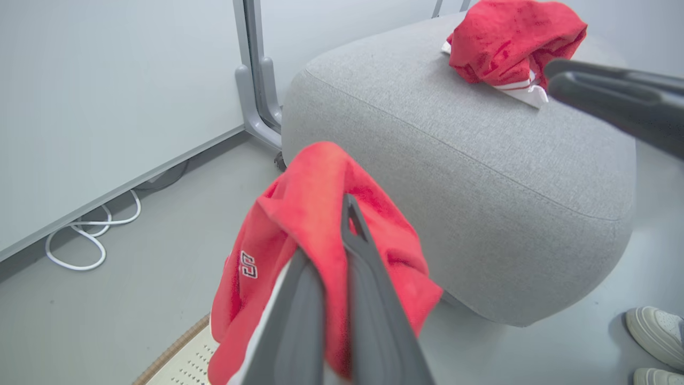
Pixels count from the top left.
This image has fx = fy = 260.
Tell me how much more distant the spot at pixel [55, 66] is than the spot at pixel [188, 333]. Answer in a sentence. The spot at pixel [55, 66] is more remote from the camera than the spot at pixel [188, 333] by 6.2 cm.
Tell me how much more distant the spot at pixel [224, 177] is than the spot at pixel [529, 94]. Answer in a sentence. The spot at pixel [224, 177] is more remote from the camera than the spot at pixel [529, 94] by 35.9 cm.
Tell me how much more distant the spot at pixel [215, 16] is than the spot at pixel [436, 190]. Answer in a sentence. The spot at pixel [215, 16] is more remote from the camera than the spot at pixel [436, 190] by 19.1 cm.
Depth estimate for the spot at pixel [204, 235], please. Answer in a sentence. The spot at pixel [204, 235] is at a depth of 58.9 cm.
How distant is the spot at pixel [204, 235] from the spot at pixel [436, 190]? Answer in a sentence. The straight-line distance between the spot at pixel [436, 190] and the spot at pixel [204, 235] is 51.3 cm.
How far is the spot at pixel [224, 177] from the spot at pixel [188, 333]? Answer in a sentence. The estimated distance from the spot at pixel [188, 333] to the spot at pixel [224, 177] is 46.4 cm.
